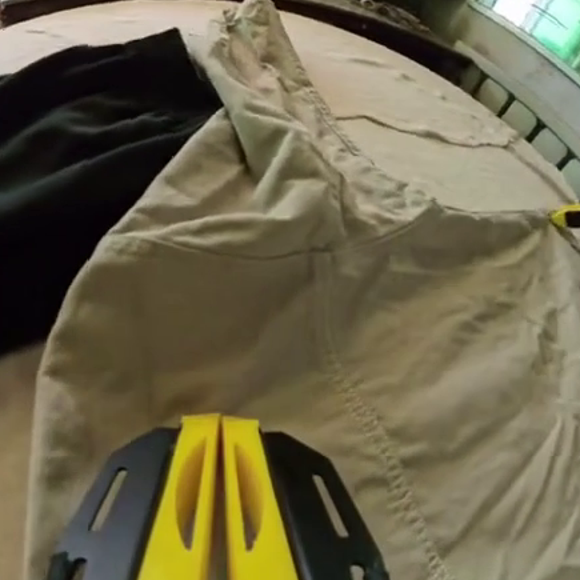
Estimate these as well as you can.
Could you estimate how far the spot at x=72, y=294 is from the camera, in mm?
Around 158 millimeters

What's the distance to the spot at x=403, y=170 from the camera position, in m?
Around 0.444 meters

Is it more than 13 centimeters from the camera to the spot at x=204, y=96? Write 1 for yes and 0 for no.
1

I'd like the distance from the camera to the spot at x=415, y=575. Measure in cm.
Around 16.6 centimeters

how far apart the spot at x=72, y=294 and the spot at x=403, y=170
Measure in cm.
Around 39.5 centimeters

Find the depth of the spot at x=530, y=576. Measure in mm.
Around 188 millimeters

